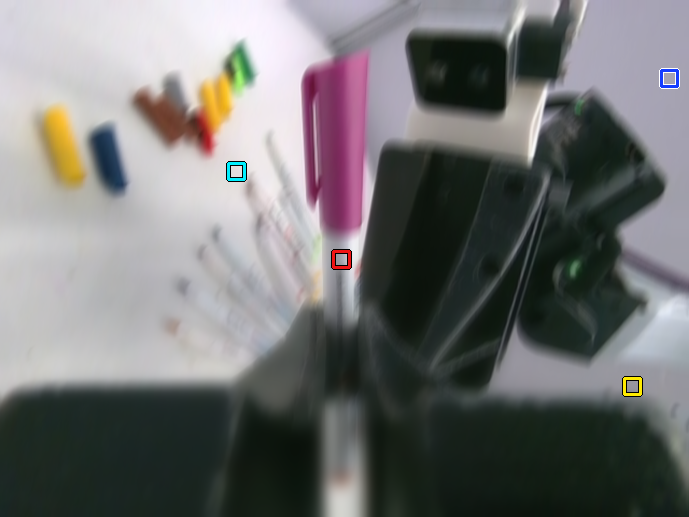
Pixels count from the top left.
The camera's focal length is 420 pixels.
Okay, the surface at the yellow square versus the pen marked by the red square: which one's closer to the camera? The pen marked by the red square
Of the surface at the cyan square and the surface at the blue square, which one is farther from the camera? The surface at the blue square
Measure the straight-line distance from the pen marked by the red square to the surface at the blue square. About 79.2 centimeters
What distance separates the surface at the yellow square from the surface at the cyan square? About 68.4 centimeters
